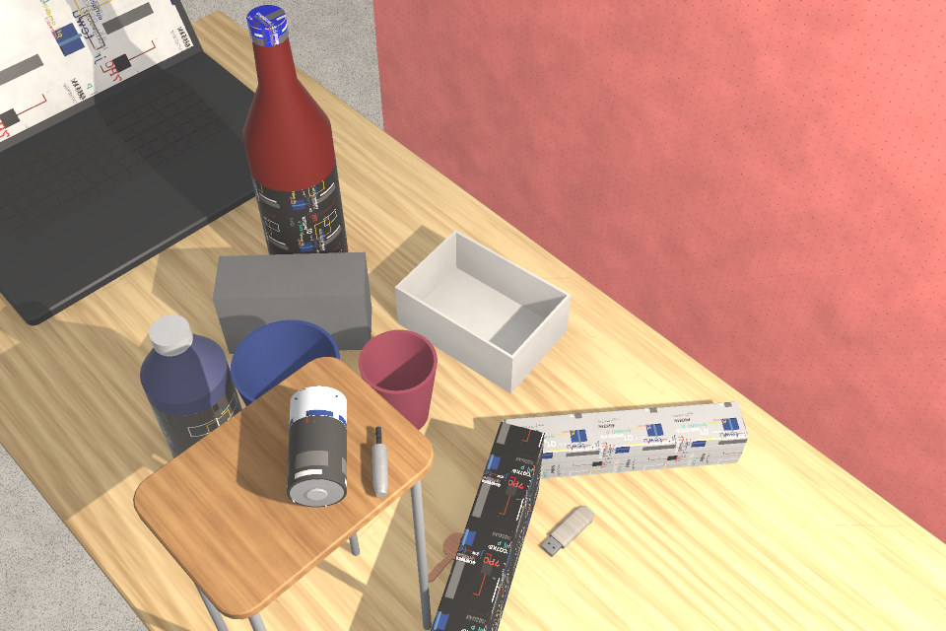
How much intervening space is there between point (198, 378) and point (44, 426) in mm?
214

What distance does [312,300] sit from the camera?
2.987 ft

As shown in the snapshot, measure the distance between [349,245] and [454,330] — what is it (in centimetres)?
18.6

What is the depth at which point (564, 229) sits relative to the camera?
1.474m

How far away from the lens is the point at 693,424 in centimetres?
86.7

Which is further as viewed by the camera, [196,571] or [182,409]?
[182,409]

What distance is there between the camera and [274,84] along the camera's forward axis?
82.6 centimetres

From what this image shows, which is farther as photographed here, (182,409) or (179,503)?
(182,409)

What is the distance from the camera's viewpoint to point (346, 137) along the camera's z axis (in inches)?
45.47

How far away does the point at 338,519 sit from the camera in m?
0.579

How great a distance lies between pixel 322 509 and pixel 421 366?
1.075 feet

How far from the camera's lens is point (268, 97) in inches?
32.93

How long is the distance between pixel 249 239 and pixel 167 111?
217 mm

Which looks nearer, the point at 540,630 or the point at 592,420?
the point at 540,630

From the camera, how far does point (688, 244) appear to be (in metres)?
1.287

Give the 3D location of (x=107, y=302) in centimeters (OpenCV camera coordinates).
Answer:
(-35.6, -1.3, 100.6)

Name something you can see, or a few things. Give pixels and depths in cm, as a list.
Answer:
- plug [379, 465]: 59.0 cm
- laptop [107, 144]: 112.8 cm

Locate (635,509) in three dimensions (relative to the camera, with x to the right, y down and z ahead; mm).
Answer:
(136, 163, 867)
